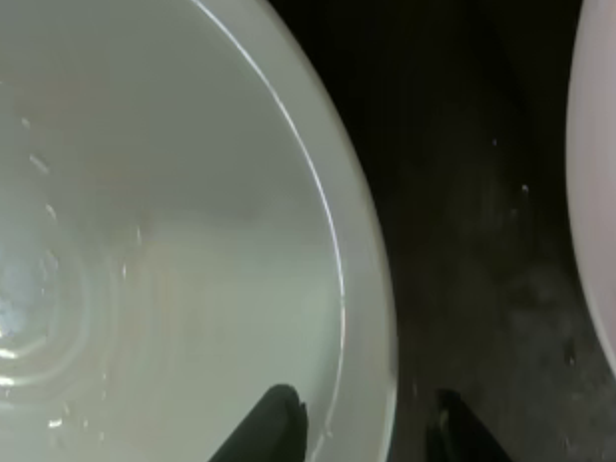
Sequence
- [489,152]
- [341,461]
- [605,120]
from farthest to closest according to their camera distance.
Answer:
1. [341,461]
2. [489,152]
3. [605,120]

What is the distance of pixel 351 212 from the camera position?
0.12 meters

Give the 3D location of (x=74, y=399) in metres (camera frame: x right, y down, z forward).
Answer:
(-0.052, 0.037, 0.152)

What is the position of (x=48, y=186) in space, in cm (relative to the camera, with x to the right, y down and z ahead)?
(-5.3, -1.0, 13.8)

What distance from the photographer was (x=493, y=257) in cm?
12.2

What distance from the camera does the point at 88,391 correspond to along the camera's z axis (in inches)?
5.90

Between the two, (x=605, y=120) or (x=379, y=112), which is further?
(x=379, y=112)

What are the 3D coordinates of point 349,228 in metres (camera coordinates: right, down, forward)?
(0.008, -0.001, 0.122)

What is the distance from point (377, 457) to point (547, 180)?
6.6 cm

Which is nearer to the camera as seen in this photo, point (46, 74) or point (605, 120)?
point (605, 120)

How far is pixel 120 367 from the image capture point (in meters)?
0.15

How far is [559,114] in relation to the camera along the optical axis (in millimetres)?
112

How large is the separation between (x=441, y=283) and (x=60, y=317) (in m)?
0.08

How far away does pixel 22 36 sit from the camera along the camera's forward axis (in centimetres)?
12.8

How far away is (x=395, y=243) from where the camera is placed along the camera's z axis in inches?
4.98

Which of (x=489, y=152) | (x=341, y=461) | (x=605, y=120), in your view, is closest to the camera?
(x=605, y=120)

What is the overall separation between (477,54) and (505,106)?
0.01 meters

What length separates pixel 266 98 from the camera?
0.12 m

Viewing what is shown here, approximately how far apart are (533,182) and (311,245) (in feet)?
0.14

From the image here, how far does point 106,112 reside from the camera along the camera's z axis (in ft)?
0.42

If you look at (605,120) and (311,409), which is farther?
(311,409)

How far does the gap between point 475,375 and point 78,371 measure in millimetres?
86

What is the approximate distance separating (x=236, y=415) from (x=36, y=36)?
0.09 meters
